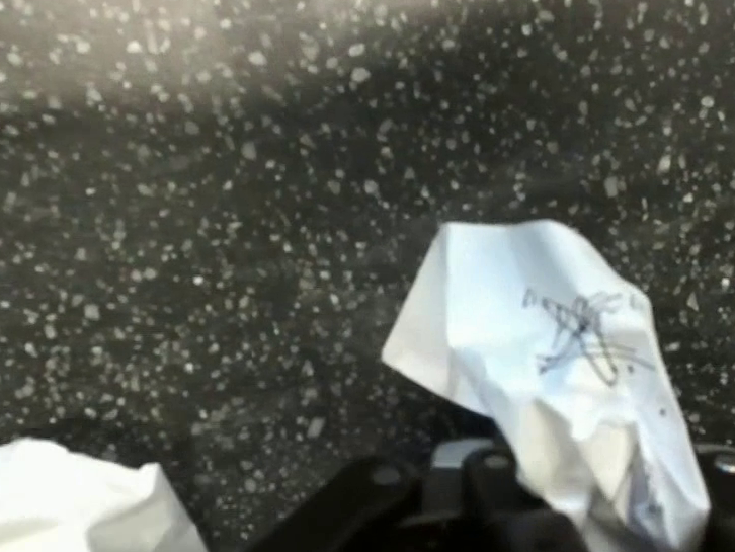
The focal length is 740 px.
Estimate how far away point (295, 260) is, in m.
0.161
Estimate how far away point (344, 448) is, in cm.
17.7
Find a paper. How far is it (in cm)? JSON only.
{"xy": [522, 336], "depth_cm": 13.8}
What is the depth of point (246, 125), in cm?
15.1
